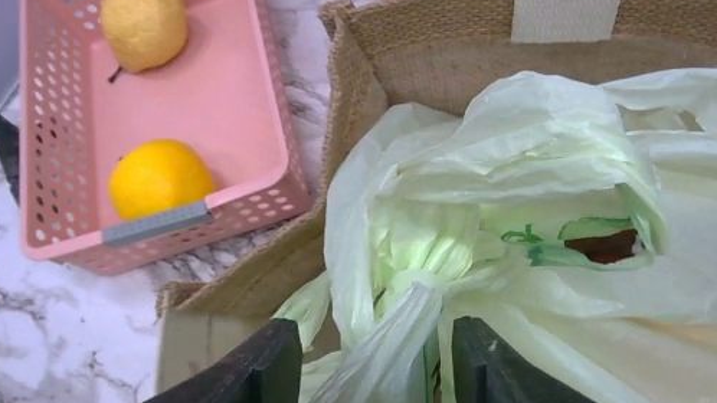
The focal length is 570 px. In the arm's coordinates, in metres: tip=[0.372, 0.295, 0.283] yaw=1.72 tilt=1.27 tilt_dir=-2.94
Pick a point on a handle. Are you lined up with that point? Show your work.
Handle: at (196, 213)
Going straight down, the gripper lands at: (376, 331)
Offset right in the picture ≈ -0.169 m
Offset up in the picture ≈ 0.140 m
Picture right, in the arm's axes = (cos(yaw), sin(yaw)) = (cos(1.72), sin(1.72)) = (-0.149, 0.989)
Picture up, in the arm's axes = (-sin(yaw), cos(yaw)) = (-0.989, -0.149)
Move = offset right · picture right + offset up · picture up = -0.169 · (-0.149, 0.989) + 0.140 · (-0.989, -0.149) = (-0.113, -0.188) m
Target = tip + move = (0.372, 0.295) + (-0.113, -0.188) = (0.259, 0.107) m
Distance to move = √((-0.113)² + (-0.188)²) = 0.219 m
Lined up (within 0.02 m)? 0.219 ≥ 0.02, so no
